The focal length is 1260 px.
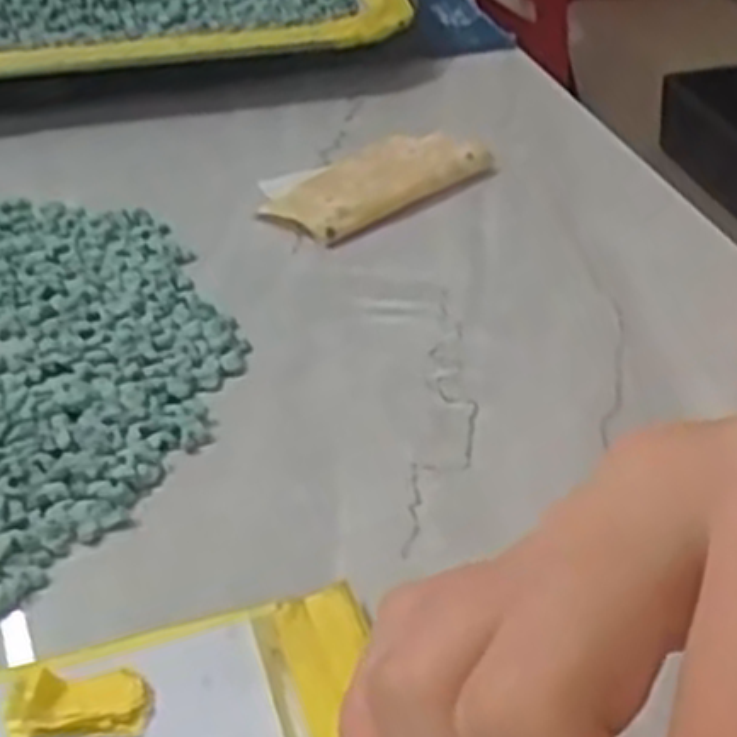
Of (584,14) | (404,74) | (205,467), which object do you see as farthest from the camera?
(584,14)

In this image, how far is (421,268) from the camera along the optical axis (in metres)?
0.358

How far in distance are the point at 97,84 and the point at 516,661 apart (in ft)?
1.082

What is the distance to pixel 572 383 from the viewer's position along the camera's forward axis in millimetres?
314

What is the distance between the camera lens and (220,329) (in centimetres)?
32.6

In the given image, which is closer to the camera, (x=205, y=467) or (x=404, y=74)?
(x=205, y=467)

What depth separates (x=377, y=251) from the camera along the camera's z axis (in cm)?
36.7

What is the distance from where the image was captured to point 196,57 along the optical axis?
0.433 meters

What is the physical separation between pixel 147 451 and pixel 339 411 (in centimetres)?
4.6

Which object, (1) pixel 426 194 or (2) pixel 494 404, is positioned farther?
(1) pixel 426 194

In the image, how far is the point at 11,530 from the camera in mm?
268

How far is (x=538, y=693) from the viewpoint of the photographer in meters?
0.139

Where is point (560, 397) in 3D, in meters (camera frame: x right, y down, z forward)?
(0.048, 0.007, 0.311)

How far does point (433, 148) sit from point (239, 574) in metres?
0.186

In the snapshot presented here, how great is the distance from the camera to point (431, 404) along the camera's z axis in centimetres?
30.8

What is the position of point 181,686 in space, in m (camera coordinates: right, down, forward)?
(-0.034, 0.058, 0.235)

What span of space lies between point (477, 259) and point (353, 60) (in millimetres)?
131

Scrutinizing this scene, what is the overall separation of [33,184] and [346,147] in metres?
0.108

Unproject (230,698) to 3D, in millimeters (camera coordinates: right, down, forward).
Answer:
(-25, 59, 231)

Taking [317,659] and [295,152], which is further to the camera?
[295,152]

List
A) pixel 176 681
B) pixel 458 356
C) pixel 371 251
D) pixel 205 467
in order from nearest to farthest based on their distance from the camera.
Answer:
1. pixel 176 681
2. pixel 205 467
3. pixel 458 356
4. pixel 371 251

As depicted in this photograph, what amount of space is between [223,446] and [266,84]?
190 millimetres

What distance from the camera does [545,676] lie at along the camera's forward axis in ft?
0.458
